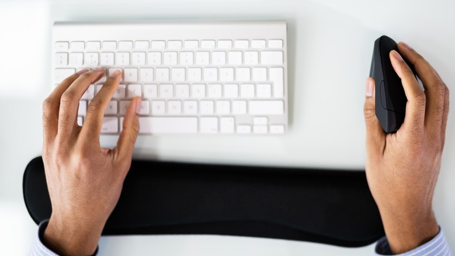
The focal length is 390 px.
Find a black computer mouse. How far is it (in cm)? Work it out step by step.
Pixel: (387, 86)
Opposite edges: (381, 36), (393, 132)
Apparent size = √((393 - 381)² + (132 - 36)²) = 97 px
True size ≈ 10.7 cm
Depth = focal length · true size / apparent size = 390 · 10.7 / 97 = 43.0 cm
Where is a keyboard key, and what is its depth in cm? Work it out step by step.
Pixel: (167, 125)
Opposite edges: (120, 122), (197, 125)
Apparent size = √((197 - 120)² + (125 - 122)²) = 77 px
True size ≈ 9.3 cm
Depth = focal length · true size / apparent size = 390 · 9.3 / 77 = 47.1 cm
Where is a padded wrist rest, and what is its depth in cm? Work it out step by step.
Pixel: (233, 203)
Opposite edges: (26, 192), (378, 211)
Apparent size = √((378 - 26)² + (211 - 192)²) = 353 px
True size ≈ 43.3 cm
Depth = focal length · true size / apparent size = 390 · 43.3 / 353 = 47.8 cm
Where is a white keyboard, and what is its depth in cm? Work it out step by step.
Pixel: (183, 72)
Opposite edges: (52, 56), (286, 87)
Apparent size = √((286 - 52)² + (87 - 56)²) = 236 px
True size ≈ 28.3 cm
Depth = focal length · true size / apparent size = 390 · 28.3 / 236 = 46.8 cm
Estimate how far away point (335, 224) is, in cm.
47.2
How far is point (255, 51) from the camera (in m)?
0.47
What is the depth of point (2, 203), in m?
0.50
